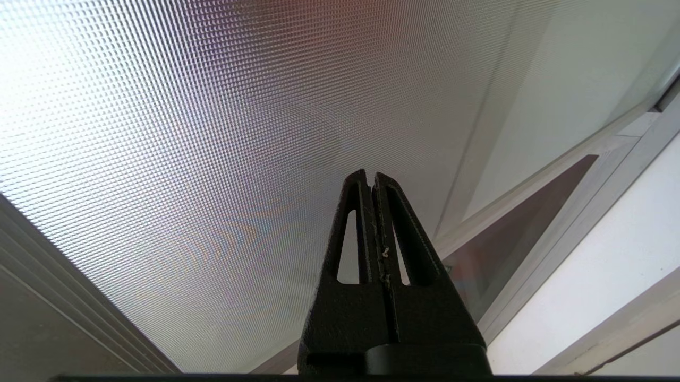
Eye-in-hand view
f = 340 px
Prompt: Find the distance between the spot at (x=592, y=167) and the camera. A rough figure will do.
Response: 48 centimeters

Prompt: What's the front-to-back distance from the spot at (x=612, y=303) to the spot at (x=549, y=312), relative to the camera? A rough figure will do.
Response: 17 centimeters

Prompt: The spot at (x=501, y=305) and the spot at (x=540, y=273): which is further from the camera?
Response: the spot at (x=501, y=305)

